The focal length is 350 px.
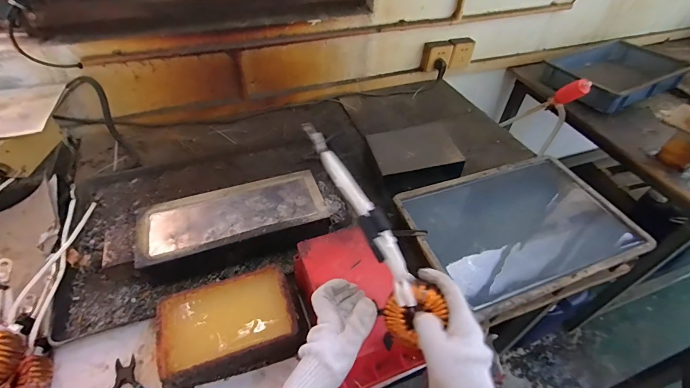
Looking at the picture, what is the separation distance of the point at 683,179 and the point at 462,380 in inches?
41.84

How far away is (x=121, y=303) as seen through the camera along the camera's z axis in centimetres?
61.4

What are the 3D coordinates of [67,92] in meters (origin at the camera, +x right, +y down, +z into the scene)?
(-0.701, -0.256, 0.873)

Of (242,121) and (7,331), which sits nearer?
(7,331)

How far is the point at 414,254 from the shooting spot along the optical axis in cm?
73.4

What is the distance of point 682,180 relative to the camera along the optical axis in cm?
97.6

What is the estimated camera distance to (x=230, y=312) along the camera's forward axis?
57.1cm

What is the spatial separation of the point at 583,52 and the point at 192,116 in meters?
1.517

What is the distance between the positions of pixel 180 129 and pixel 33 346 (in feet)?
2.054

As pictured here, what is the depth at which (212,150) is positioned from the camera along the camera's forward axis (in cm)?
92.8

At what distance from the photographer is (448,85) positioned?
1.228 metres

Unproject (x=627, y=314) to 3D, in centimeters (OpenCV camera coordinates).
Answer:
(129.1, 54.9, 157.9)

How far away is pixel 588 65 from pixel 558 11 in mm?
270

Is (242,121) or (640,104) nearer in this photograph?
(242,121)

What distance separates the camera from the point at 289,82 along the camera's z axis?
1069 mm

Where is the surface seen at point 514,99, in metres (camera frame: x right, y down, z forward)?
(0.703, -0.391, 1.434)

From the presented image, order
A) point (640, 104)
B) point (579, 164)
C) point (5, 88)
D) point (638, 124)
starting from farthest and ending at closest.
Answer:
point (579, 164), point (640, 104), point (638, 124), point (5, 88)

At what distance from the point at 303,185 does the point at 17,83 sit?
2.486 ft

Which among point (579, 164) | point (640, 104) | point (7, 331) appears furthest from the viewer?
point (579, 164)

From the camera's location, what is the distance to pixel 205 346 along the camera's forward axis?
1.797 feet

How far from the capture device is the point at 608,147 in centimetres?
107.3

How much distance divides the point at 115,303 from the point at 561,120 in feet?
4.391

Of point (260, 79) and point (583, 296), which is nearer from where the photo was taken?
point (260, 79)
